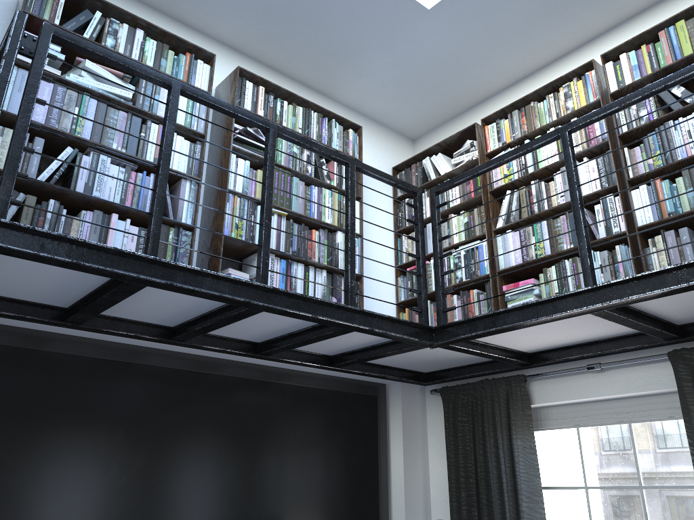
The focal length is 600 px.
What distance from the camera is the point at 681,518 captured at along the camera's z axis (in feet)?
10.00

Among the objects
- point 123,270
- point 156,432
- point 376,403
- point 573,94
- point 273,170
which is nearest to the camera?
point 123,270

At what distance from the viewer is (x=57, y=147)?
2.99m

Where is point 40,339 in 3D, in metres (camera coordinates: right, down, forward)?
(-1.48, 0.50, 2.91)

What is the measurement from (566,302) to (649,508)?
1.40 meters

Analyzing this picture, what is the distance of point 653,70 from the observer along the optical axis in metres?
3.36

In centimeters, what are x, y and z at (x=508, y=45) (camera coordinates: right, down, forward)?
(111, -130, 411)

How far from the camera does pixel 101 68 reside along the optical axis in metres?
3.11

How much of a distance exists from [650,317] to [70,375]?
2.85 metres

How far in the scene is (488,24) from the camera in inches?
155

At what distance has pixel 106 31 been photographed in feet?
10.6

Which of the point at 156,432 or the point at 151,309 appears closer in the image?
the point at 151,309

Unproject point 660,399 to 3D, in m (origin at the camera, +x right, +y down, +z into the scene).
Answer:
(1.70, 0.89, 3.26)

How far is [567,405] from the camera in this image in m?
3.65

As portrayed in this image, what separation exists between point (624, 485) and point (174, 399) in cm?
251

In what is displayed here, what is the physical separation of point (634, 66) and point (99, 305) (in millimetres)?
3124

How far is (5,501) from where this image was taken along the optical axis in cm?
262

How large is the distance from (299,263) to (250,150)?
2.44 ft

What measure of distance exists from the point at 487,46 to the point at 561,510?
118 inches

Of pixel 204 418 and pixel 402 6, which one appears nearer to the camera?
pixel 204 418

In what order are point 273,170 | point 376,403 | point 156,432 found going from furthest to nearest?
point 376,403 → point 156,432 → point 273,170

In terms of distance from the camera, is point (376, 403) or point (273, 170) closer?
point (273, 170)

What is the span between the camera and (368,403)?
414 centimetres
